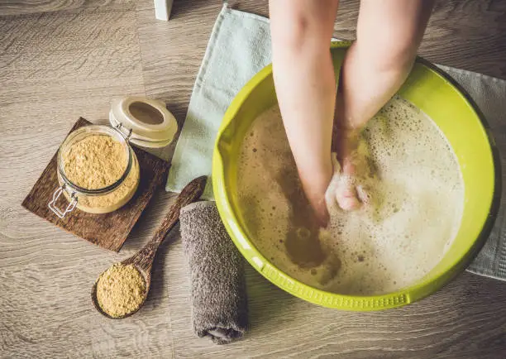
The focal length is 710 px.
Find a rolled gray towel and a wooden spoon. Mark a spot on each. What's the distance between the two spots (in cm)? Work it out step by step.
Rolled gray towel: pixel (214, 274), depth ≈ 87.1 cm
Wooden spoon: pixel (154, 244), depth ≈ 91.0 cm
Difference across the image ≈ 8.6 cm
Depth difference = 91.0 - 87.1 = 3.9 cm
Straight-line distance = √(difference across the image² + depth difference²) = √(8.6² + 3.9²) = 9.4 cm
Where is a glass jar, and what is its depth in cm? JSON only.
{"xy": [126, 132], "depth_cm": 91.2}
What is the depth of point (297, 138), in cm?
80.8
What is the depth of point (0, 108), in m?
0.967
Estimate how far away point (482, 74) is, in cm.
100.3
